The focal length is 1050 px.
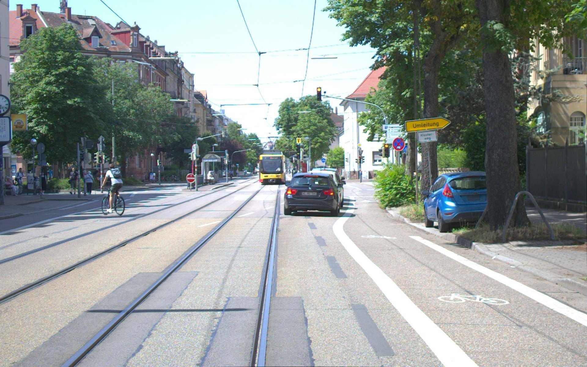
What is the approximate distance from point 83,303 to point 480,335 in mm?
4725

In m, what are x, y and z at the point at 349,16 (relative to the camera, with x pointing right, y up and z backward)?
(2.41, 6.76, -43.56)

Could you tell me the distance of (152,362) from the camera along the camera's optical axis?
324 inches

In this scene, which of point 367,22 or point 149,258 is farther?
point 367,22

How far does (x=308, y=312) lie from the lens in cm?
1103

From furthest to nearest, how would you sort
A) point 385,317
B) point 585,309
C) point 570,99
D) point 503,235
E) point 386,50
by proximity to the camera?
1. point 570,99
2. point 386,50
3. point 503,235
4. point 585,309
5. point 385,317

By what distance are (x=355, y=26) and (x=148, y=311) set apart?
34.0 meters

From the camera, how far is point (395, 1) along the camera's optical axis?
117 feet

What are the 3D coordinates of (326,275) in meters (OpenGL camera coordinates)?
(0.50, -1.34, -14.81)

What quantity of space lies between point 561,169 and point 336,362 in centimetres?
2763

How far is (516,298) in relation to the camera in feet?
41.8

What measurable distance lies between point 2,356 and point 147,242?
526 inches

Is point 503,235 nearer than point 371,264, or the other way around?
point 371,264

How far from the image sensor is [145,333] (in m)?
9.68

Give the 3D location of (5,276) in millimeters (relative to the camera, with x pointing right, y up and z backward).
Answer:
(-4136, -1395, -15151)

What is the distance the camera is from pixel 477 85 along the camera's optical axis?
138 ft

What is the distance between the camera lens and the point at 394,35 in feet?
134

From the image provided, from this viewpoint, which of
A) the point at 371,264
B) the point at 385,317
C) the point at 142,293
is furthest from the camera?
the point at 371,264

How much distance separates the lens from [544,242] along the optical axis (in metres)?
20.2

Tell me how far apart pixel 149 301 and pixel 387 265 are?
5.53 metres

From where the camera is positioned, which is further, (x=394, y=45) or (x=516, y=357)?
(x=394, y=45)

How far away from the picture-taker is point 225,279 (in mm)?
14224

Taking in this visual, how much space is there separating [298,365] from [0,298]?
5.67 meters
